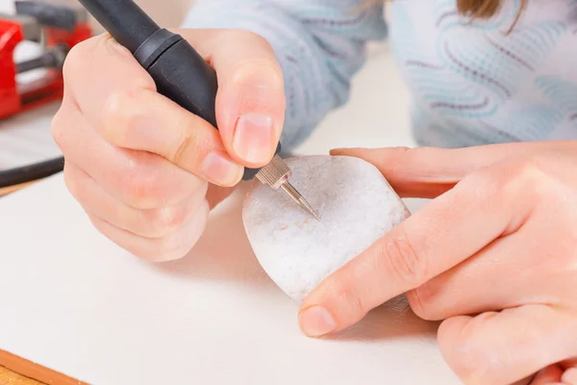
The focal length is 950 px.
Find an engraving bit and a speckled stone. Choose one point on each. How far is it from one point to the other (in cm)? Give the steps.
Engraving bit: at (282, 182), depth ~ 30.6 cm
Speckled stone: at (329, 237), depth ~ 30.8 cm
Offset across the image ~ 2.3 cm
Depth offset = 30.8 - 30.6 = 0.2 cm
Total distance = sqrt(offset across the image**2 + depth offset**2) = sqrt(2.3**2 + 0.2**2) = 2.3 cm
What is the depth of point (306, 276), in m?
0.30
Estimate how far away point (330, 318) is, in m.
0.29
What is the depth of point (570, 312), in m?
0.27
